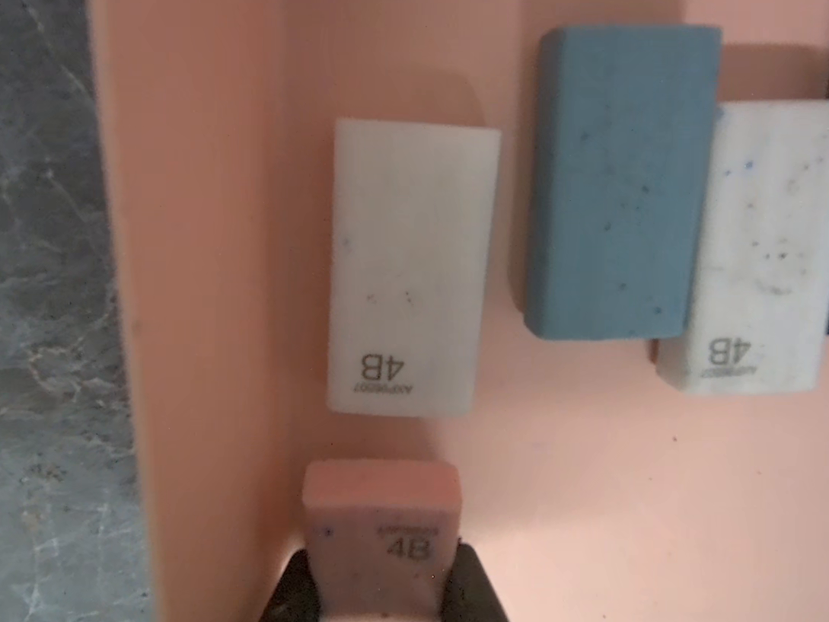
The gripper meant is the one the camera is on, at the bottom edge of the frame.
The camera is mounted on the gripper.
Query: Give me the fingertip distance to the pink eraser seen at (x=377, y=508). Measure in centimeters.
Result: 2.6 centimeters
